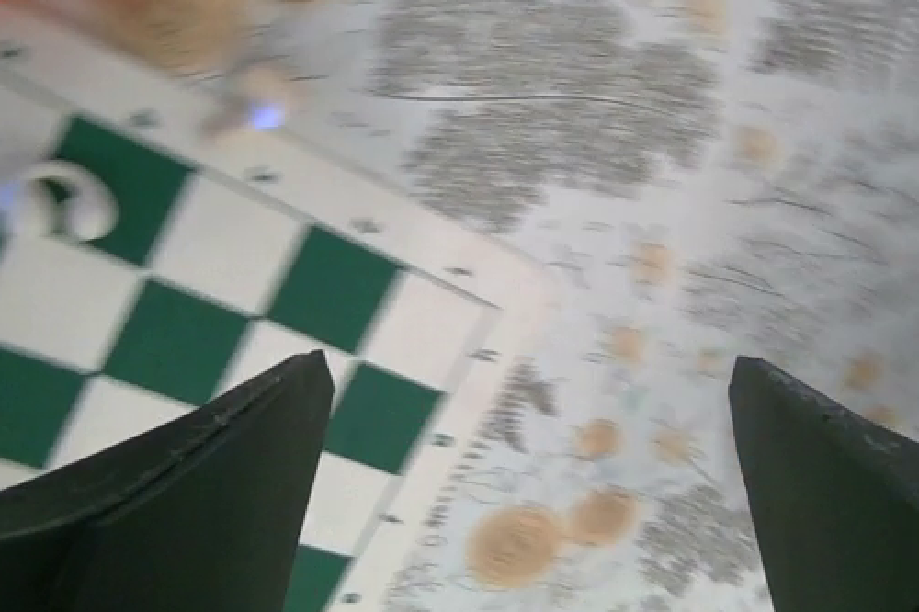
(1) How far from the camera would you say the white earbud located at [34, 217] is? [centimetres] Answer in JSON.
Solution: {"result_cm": 22.7}
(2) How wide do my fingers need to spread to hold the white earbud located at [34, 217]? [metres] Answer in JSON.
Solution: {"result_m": 0.021}
